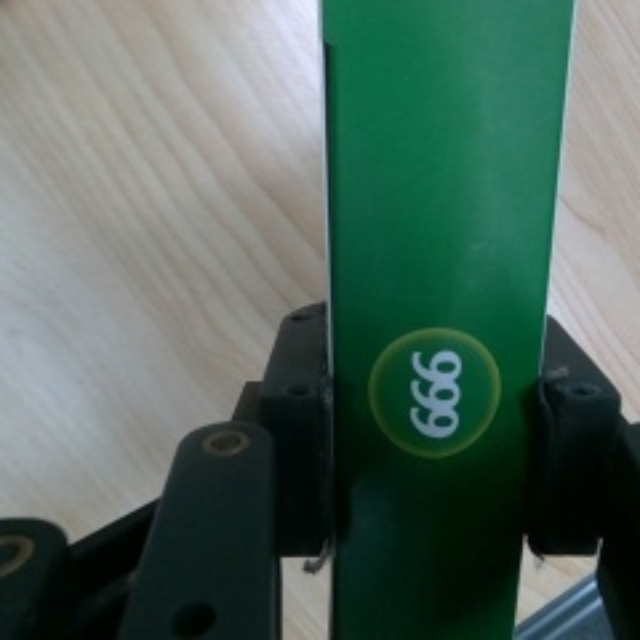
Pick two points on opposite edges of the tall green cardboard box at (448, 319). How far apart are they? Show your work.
True size: about 2.8 cm
Edge pixels: (332, 319), (542, 319)
Size in pixels = 542 - 332 = 210 px
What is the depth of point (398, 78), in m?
0.070
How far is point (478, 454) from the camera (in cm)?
8.2
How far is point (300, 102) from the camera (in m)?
0.225
